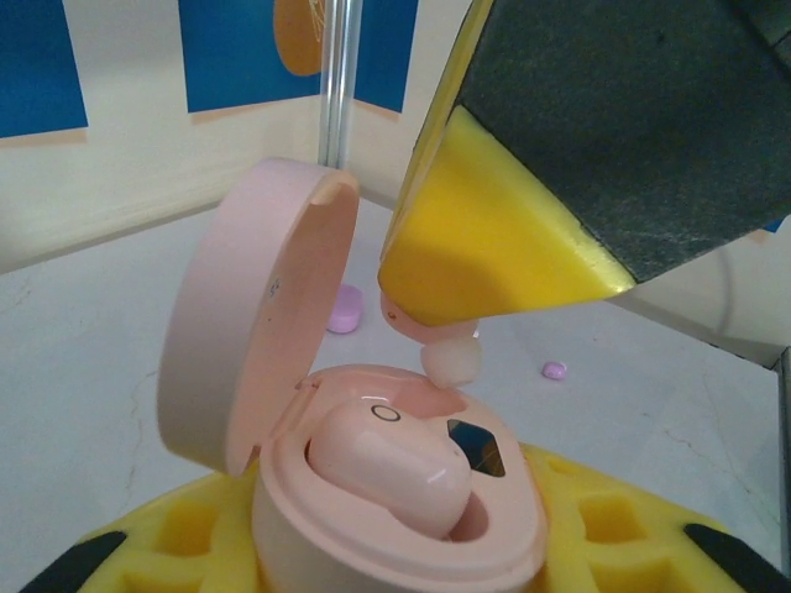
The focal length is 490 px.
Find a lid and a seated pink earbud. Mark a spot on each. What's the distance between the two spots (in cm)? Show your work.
Lid: pixel (265, 272), depth ~ 4.5 cm
Seated pink earbud: pixel (372, 450), depth ~ 5.8 cm
Offset in the image plane ~ 2.3 cm
Depth offset = 5.8 - 4.5 = 1.3 cm
Total distance = sqrt(offset in the image plane**2 + depth offset**2) = sqrt(2.3**2 + 1.3**2) = 2.6 cm
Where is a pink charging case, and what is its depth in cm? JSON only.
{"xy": [210, 398], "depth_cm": 4.8}
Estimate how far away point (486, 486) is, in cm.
6.4
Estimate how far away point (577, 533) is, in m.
0.060
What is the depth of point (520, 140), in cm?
6.2
